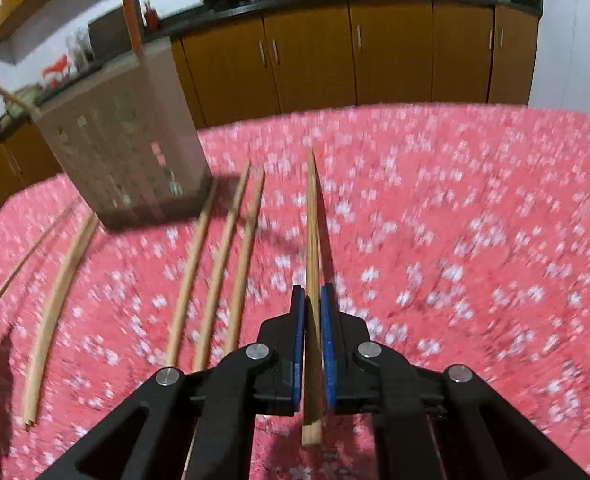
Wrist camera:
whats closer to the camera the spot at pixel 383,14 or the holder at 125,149 holder at 125,149
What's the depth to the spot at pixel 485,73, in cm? 114.3
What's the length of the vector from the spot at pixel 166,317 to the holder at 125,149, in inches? 5.2
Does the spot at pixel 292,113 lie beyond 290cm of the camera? no
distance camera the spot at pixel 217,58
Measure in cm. 109.5
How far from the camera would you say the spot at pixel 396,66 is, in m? 1.158
